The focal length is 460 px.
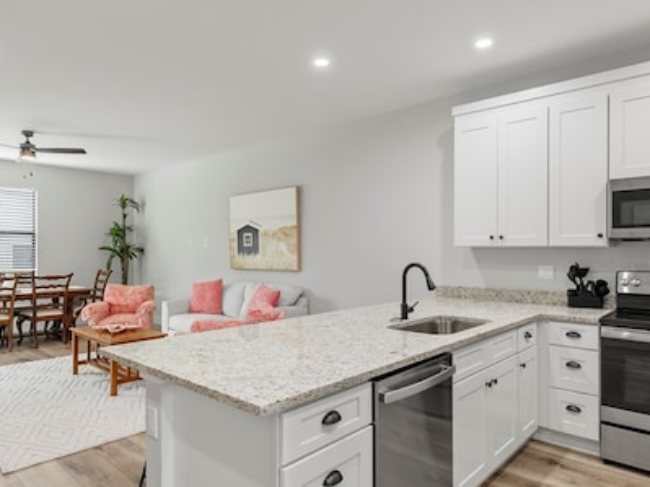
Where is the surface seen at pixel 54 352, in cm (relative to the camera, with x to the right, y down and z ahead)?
(-341, 138, 572)

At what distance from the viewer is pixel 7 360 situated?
17.4 ft

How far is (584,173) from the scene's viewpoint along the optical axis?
10.1 feet

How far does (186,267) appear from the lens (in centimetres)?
700

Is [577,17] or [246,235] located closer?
[577,17]

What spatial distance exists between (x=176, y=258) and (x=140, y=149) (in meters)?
1.87

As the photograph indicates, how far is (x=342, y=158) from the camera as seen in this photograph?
485cm

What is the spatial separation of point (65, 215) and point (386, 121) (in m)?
5.62

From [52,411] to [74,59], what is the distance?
106 inches

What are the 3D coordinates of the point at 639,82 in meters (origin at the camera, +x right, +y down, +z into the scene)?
(1.91, -0.98, 2.86)

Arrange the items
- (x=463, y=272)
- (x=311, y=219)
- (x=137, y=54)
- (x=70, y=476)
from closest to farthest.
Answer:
(x=70, y=476), (x=137, y=54), (x=463, y=272), (x=311, y=219)

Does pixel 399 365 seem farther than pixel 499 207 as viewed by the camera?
No

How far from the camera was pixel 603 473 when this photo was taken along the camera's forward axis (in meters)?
2.64

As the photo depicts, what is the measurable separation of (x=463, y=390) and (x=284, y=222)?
3.56 metres

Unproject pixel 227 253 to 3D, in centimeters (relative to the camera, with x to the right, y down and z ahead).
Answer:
(-135, 14, 630)

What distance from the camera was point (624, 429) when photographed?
2661mm

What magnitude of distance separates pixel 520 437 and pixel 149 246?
6.61 meters

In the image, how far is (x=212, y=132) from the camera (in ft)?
17.4

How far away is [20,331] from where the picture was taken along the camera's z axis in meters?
6.16

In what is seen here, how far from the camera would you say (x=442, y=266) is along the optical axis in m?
4.05

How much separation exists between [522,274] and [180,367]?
9.40 ft

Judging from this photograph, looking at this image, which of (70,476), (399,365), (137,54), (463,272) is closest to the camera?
(399,365)

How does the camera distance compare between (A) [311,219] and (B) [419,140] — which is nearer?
(B) [419,140]
